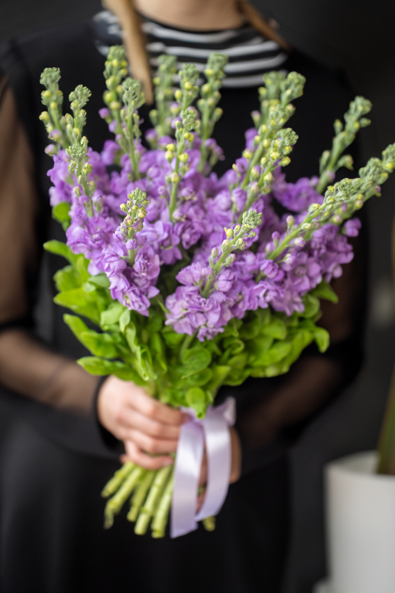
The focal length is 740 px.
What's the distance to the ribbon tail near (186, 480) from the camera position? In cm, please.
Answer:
Roughly 82.5 cm
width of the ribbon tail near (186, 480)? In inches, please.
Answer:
Roughly 1.1 in
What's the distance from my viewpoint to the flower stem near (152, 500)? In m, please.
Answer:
Roughly 0.840 m
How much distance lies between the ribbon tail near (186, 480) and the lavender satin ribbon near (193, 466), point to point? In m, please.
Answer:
Roughly 0.017 m
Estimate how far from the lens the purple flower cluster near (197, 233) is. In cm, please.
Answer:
Roughly 75.8 cm
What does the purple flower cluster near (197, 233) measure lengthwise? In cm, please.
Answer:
Roughly 30.2 cm
